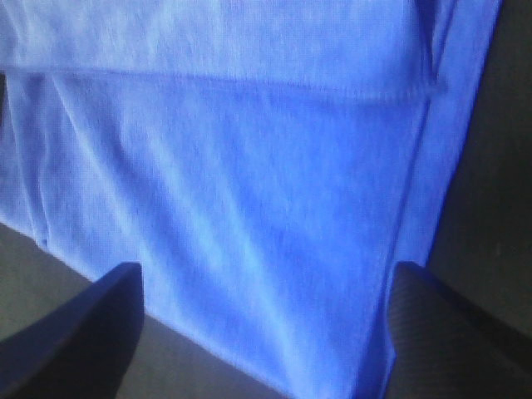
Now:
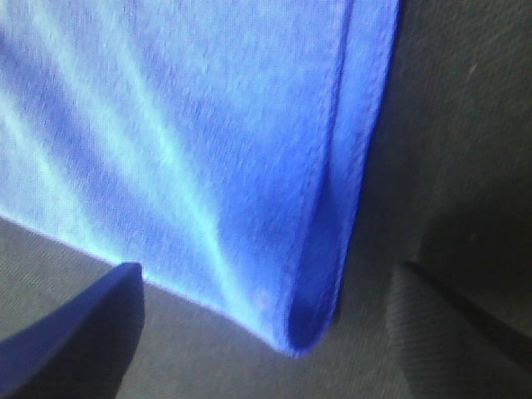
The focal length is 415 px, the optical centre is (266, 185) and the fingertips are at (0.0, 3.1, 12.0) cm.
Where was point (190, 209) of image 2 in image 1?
[265, 309]
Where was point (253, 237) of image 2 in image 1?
[321, 341]
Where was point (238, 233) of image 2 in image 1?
[306, 338]
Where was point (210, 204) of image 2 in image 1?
[284, 310]
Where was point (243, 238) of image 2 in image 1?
[312, 340]
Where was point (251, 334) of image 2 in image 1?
out of view
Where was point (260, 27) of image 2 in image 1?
[335, 190]
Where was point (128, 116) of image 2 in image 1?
[220, 229]
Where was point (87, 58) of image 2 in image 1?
[191, 181]
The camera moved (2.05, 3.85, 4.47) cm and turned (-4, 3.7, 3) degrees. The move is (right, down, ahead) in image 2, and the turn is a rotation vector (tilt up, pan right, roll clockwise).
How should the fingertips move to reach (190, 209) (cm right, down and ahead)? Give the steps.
Same point in image 1: (265, 309)
Lens distortion: small
With the camera's turn undone = (265, 309) rotated by (4, -3.7, -3) degrees = (244, 279)
Disparity in y = 279 - 209 = 70 px
Pixels from centre = 279 - 185 = 94 px
Depth = (focal length * move down - pixels from centre * move ahead) / disparity = (415 * 3.85 - 94 * 4.47) / 70 = (1597.75 - 420.18) / 70 = 1177.57 / 70 = 16.8 cm
Right of the camera = (x - centre x) * depth / focal length = (190 - 266) * 16.8 / 415 = -3.1 cm
Down from the camera = (y - centre y) * depth / focal length = (209 - 185) * 16.8 / 415 = 1.0 cm
From the fingertips = (right, down, depth) - fingertips = (-3.1, 1.0, 16.8) - (0.0, 3.1, 12.0) = (-3.1, -2.1, 4.8) cm
Between the fingers? no
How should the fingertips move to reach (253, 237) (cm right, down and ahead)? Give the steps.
Same point in image 1: (321, 341)
Lens distortion: small
With the camera's turn undone = (321, 341) rotated by (4, -3.7, -3) degrees = (300, 306)
Disparity in y = 306 - 237 = 69 px
Pixels from centre = 306 - 185 = 121 px
Depth = (focal length * move down - pixels from centre * move ahead) / disparity = (415 * 3.85 - 121 * 4.47) / 69 = (1597.75 - 540.87) / 69 = 1056.88 / 69 = 15.3 cm
Right of the camera = (x - centre x) * depth / focal length = (253 - 266) * 15.3 / 415 = -0.5 cm
Down from the camera = (y - centre y) * depth / focal length = (237 - 185) * 15.3 / 415 = 1.9 cm
From the fingertips = (right, down, depth) - fingertips = (-0.5, 1.9, 15.3) - (0.0, 3.1, 12.0) = (-0.5, -1.2, 3.3) cm
Between the fingers? no
